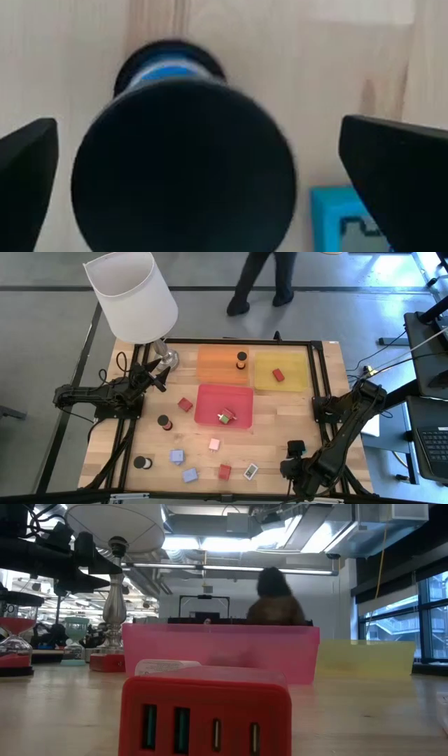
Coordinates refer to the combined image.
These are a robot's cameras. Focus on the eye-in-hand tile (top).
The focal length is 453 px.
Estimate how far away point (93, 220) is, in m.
0.090
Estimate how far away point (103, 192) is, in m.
0.089
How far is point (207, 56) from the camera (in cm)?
18.5
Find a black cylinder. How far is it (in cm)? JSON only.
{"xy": [182, 177], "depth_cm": 8.9}
